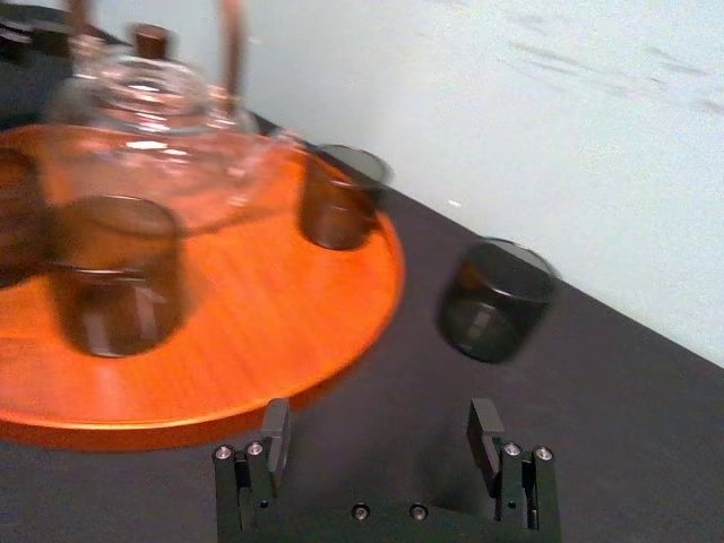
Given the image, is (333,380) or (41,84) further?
(41,84)

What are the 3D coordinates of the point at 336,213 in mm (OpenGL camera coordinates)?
(-21, 49, -334)

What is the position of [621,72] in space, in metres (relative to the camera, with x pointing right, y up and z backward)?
(0.192, 0.154, -0.329)

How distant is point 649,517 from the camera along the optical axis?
9.26 inches

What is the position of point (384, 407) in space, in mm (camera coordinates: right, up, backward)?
(11, -73, -252)

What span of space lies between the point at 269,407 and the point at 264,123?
1.504ft

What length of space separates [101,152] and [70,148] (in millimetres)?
21

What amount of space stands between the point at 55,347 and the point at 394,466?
0.184 metres

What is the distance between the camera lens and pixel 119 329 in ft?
0.735

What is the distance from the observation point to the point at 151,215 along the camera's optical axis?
251mm

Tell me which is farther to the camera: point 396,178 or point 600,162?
point 396,178

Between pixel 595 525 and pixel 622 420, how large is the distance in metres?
0.086

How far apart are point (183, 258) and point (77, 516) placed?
6.66 inches

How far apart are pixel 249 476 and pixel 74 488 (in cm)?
9.2

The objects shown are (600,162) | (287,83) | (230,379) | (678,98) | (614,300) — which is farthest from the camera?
(287,83)

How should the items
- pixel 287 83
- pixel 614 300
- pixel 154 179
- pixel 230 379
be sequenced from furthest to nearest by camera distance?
pixel 287 83 → pixel 614 300 → pixel 154 179 → pixel 230 379

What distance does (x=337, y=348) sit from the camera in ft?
0.895

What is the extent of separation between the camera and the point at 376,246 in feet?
1.205

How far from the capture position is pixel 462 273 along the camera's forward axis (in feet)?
0.963

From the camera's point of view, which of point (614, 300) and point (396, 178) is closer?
point (614, 300)

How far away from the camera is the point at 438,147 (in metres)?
0.441

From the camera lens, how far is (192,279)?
291 mm

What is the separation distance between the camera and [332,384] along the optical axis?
249mm
